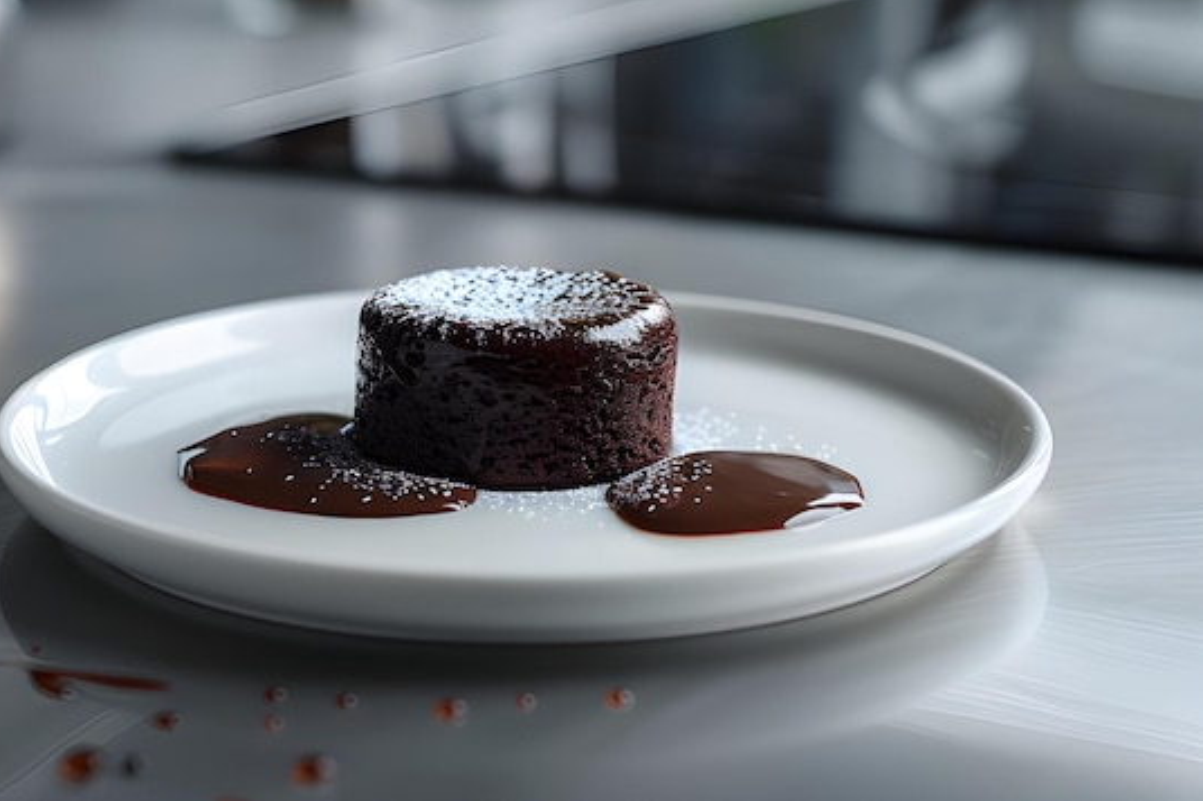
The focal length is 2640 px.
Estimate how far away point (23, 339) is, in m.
0.75
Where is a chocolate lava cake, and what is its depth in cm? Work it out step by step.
Location: (517, 375)
Endpoints: (357, 375), (674, 375)
Span in the image = 674 − 357 = 317 px
Real span ≈ 7.0 cm
Depth = focal length × real span / span in the image = 2640 × 7.0 / 317 = 58.3 cm
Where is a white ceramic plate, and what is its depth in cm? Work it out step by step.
Location: (524, 544)
Endpoints: (3, 472), (1044, 472)
Span in the image = 1044 − 3 = 1041 px
Real span ≈ 22.6 cm
Depth = focal length × real span / span in the image = 2640 × 22.6 / 1041 = 57.3 cm
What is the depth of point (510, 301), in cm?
59.9
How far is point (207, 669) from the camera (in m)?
0.51
